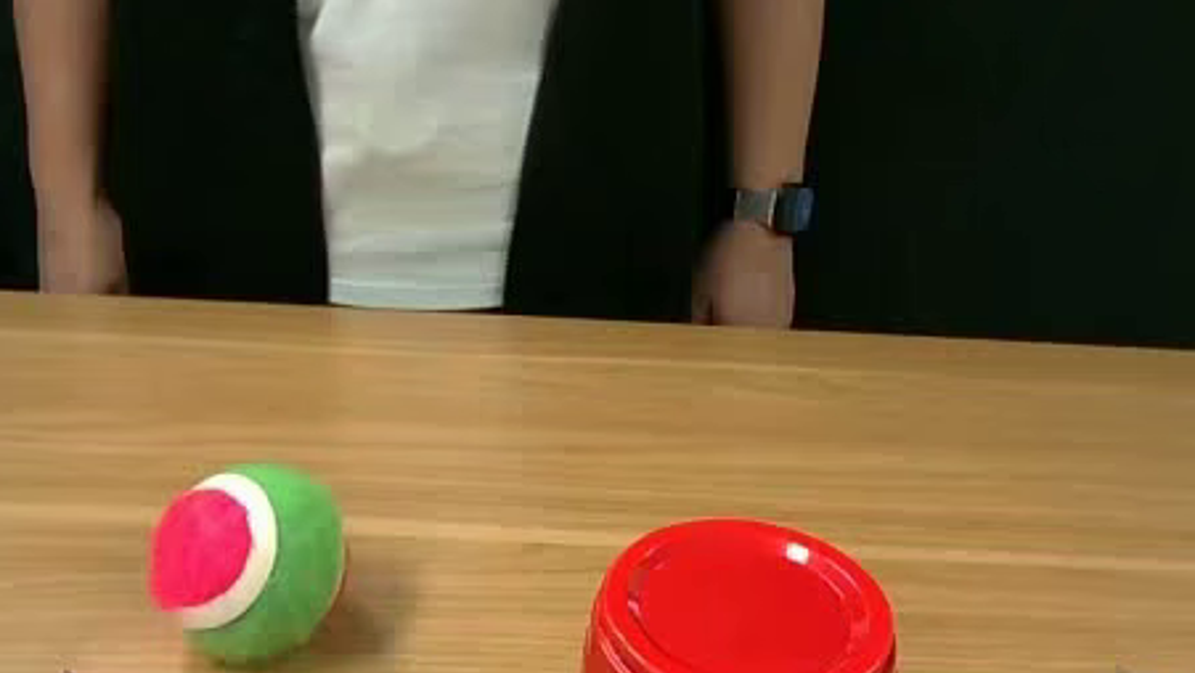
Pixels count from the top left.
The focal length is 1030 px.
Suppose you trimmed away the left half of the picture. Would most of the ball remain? No.
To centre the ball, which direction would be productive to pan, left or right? Left.
